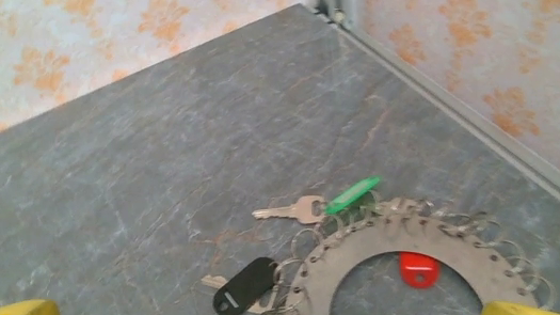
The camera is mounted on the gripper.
Teleop here, how wide is the black key at <244, 287> so I can set the jaws? I need it in millimetres.
21 millimeters
Could you estimate how far the green key at <352, 194> is from the camera? I need it in millimetres.
290 millimeters
With the gripper opened to 11 millimeters, will the red key at <415, 269> fit between the fingers? Write 1 for yes and 0 for no.
0
Compute the depth of the black key at <244, 287> in camera coordinates. I need it in millimetres.
267 millimeters
I need the length of the black key at <244, 287>. I need it in millimetres.
49 millimeters
